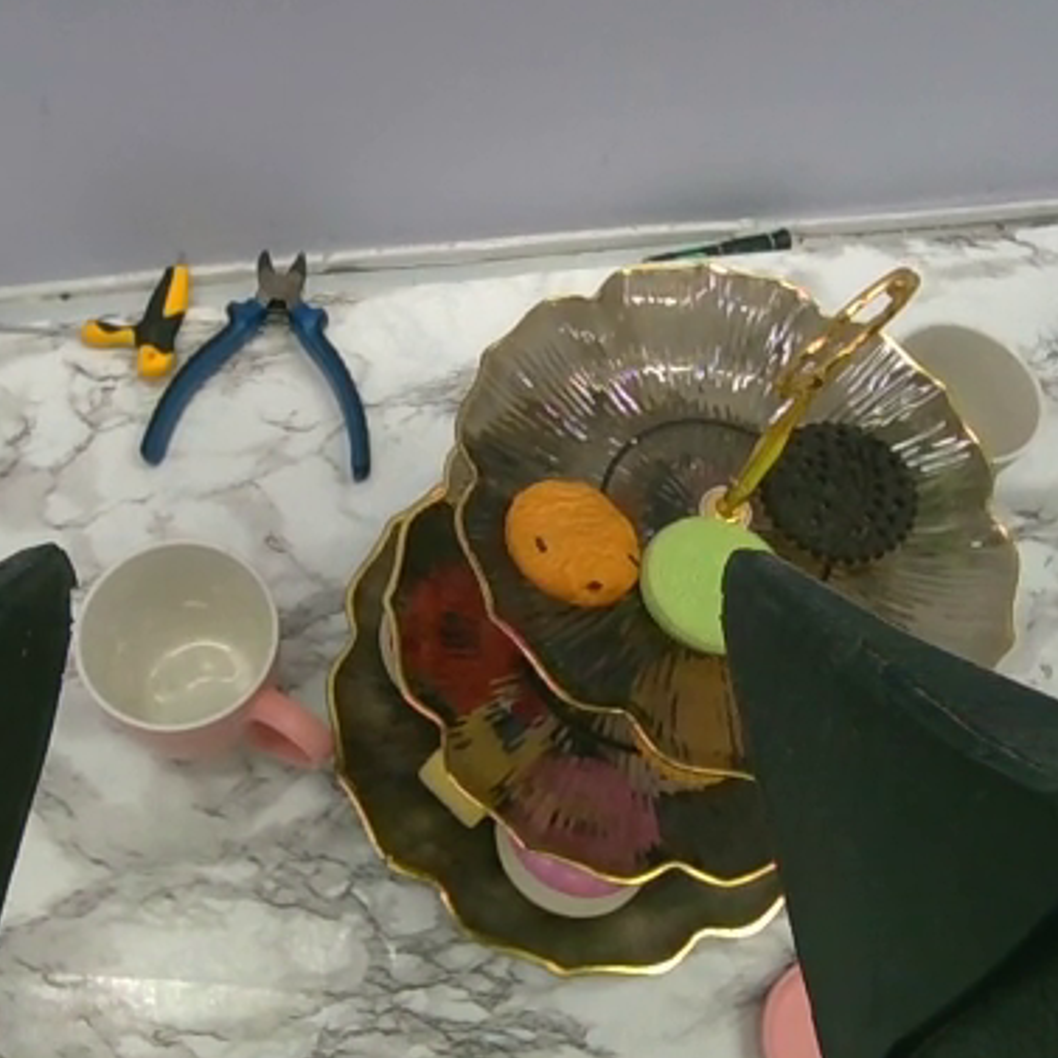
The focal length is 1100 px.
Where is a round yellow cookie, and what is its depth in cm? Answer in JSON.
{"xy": [576, 548], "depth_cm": 32.1}
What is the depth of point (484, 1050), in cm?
47.7
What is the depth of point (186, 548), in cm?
46.7
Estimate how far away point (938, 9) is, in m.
0.589
